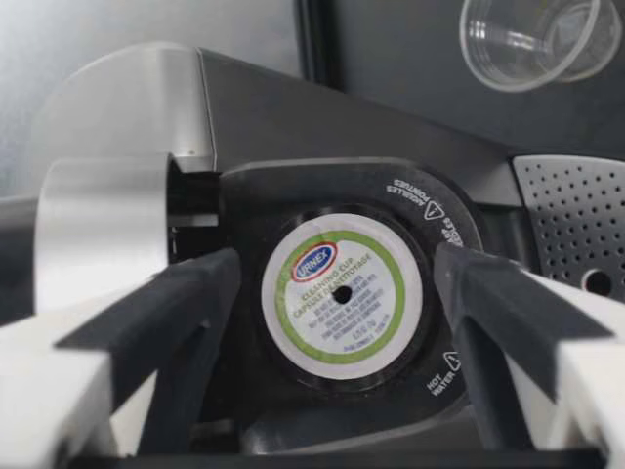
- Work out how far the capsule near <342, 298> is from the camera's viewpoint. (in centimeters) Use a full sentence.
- The distance between the lens and the capsule near <342, 298> is 19.5 cm.
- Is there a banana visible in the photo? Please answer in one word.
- No
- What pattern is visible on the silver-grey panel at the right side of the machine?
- The panel bears a regular pattern of small, dark round dots.
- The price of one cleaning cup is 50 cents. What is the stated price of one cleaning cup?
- The stated price of one cleaning cup is 50 cents.
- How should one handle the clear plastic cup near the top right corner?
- It should be gripped gently, as its thin plastic walls could be crushed by excessive force.
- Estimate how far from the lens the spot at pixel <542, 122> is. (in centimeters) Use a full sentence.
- The camera's distance to the spot at pixel <542, 122> comes out to 43.3 cm.
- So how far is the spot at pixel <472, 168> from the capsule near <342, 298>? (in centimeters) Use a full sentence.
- The vector from the spot at pixel <472, 168> to the capsule near <342, 298> has a length of 22.1 cm.
